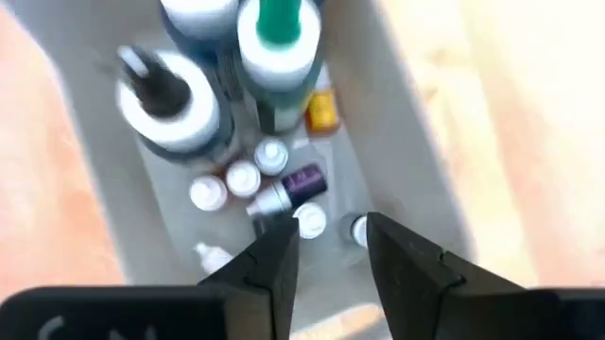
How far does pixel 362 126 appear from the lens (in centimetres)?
17.7

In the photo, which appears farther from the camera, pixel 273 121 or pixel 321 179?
pixel 321 179

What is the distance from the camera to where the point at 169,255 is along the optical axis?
17.4cm

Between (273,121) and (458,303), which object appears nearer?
(458,303)

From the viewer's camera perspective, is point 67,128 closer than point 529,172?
Yes

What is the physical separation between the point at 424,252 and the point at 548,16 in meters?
0.257

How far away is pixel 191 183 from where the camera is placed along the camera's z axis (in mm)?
184

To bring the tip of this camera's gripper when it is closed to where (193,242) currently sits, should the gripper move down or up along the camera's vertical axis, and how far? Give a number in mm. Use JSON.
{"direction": "down", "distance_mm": 23}

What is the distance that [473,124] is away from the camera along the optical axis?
0.213 m

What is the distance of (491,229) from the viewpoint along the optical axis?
0.680 ft

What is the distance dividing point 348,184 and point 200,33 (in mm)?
123

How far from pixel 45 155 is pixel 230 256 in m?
0.122

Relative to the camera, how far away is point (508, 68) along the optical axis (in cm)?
22.0

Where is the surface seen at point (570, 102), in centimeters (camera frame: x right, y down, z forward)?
(19.6, -5.1, 22.4)

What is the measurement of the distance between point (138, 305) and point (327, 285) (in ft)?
0.548

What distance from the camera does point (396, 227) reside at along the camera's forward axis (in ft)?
0.305

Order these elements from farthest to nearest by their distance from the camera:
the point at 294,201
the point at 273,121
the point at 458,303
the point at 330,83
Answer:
the point at 330,83 > the point at 294,201 > the point at 273,121 > the point at 458,303

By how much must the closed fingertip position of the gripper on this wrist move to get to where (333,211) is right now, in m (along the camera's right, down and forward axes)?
(0.008, 0.006, 0.085)

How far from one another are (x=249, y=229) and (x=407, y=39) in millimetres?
167

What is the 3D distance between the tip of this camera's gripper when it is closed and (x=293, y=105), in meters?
0.051

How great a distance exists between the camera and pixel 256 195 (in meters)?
0.186

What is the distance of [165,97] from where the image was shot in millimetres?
93

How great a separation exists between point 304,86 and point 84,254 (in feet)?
0.524

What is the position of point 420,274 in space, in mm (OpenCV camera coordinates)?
(26, 23, 68)

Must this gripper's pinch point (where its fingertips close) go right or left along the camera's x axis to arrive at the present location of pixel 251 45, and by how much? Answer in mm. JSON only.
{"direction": "left", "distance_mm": 27}

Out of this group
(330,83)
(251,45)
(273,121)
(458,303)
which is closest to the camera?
(458,303)

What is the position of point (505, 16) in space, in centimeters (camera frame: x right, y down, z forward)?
(14.8, -11.4, 22.4)
